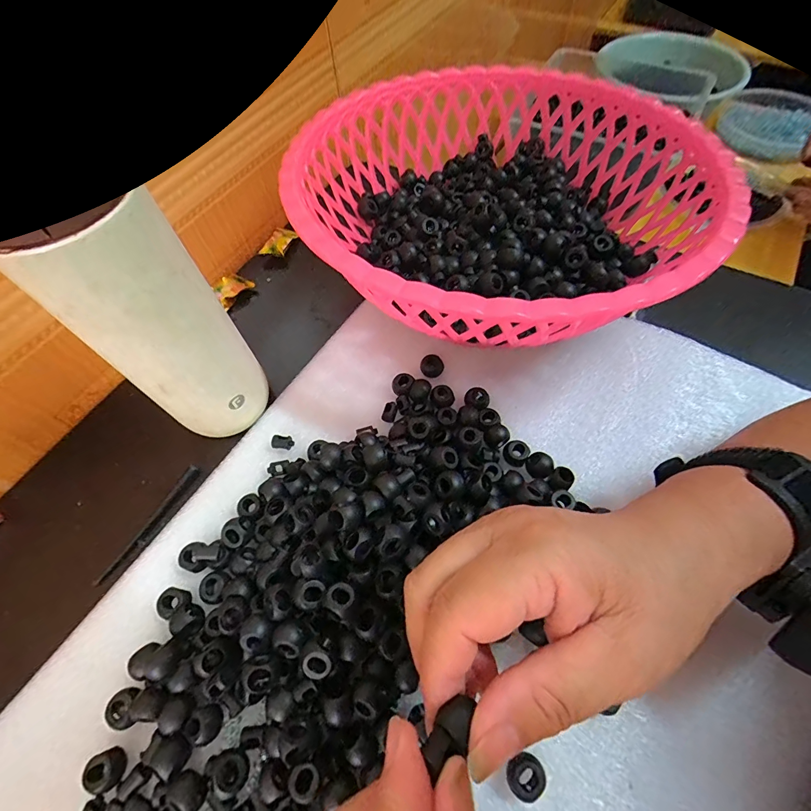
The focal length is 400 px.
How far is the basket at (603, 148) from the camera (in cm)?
31.6
